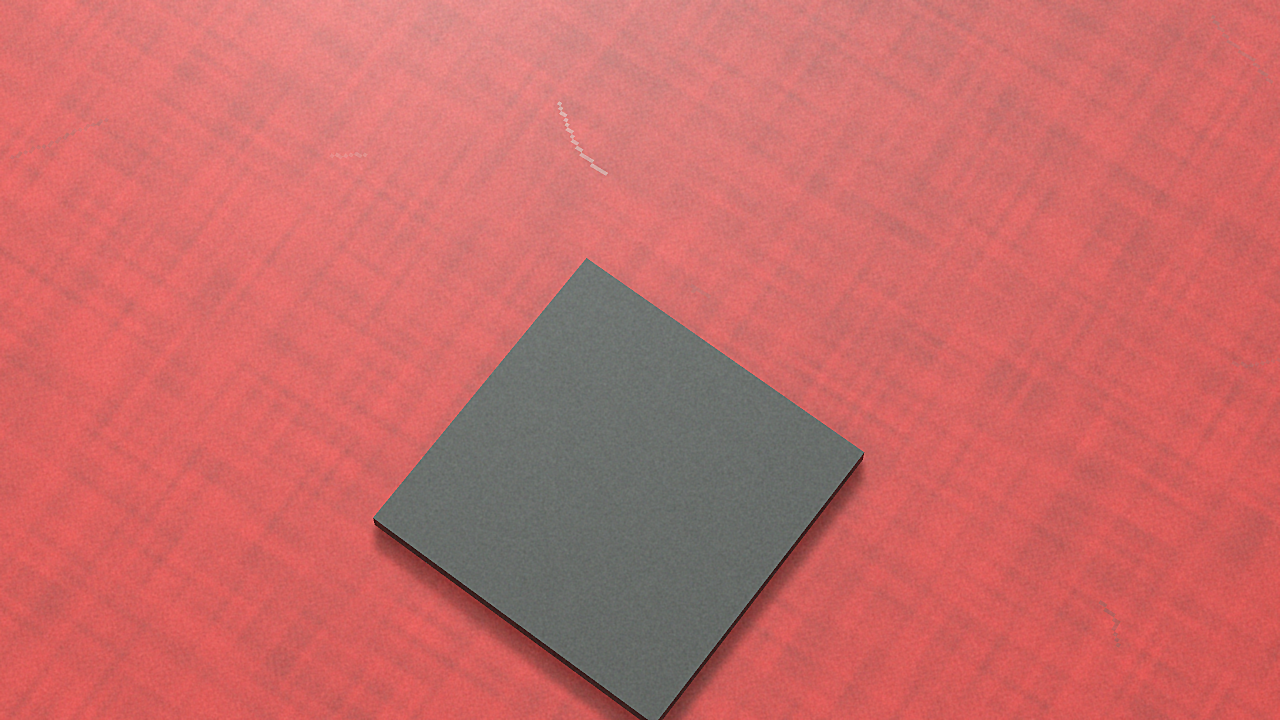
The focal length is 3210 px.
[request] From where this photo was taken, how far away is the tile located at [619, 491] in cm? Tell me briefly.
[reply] That's 52.1cm.
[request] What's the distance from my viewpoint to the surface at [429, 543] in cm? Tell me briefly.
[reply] Close to 51.8cm.
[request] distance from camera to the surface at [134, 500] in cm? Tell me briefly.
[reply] It's 52.4cm away.
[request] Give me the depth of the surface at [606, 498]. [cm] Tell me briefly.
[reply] Close to 52.0cm.
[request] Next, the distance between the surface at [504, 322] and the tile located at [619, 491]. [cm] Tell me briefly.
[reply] They're about 3.7cm apart.
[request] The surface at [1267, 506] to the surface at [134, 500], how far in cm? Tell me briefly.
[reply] My estimate is 18.5cm.
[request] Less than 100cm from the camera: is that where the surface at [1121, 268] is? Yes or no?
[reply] yes
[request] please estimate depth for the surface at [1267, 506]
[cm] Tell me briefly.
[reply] Around 52.4cm.
